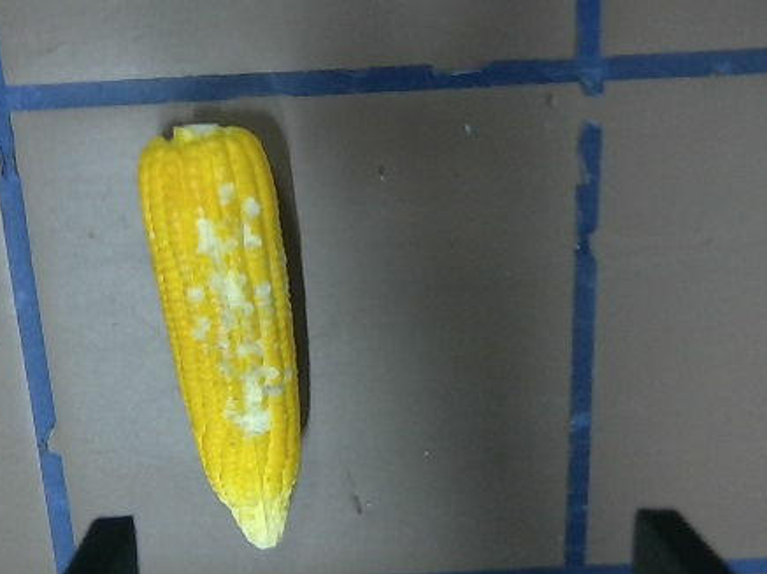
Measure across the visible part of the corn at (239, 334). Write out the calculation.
True span ≈ 4.7 cm
Endpoints: (170, 345), (292, 326)
Apparent span = √((292 - 170)² + (345 - 326)²) = 123 px
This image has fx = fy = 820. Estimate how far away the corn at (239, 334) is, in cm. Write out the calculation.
Depth = focal length × true span / apparent span = 820 × 4.7 / 123 = 31.3 cm
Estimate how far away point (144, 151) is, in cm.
30.2
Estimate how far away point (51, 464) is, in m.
0.37
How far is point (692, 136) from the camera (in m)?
0.33
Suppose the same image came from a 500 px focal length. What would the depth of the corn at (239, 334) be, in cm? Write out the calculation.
Depth = focal length × true span / apparent span = 500 × 4.7 / 123 = 19.1 cm
